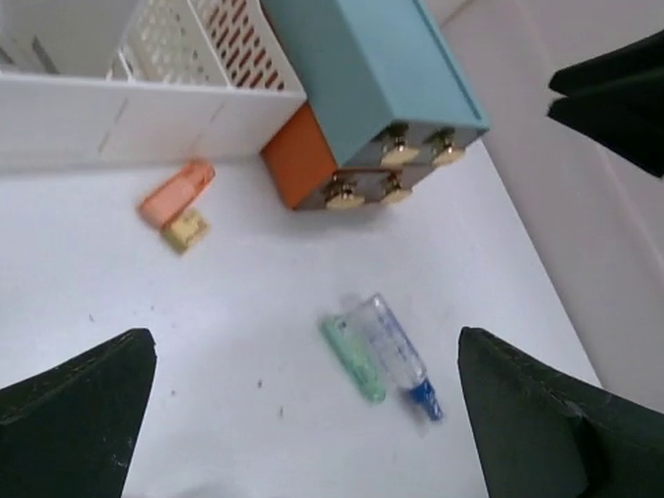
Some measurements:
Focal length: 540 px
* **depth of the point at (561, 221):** 81.7 cm
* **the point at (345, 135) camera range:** 45.5 cm
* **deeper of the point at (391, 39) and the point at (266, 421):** the point at (391, 39)
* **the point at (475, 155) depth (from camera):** 85.3 cm
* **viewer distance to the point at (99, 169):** 40.5 cm
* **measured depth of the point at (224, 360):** 39.5 cm
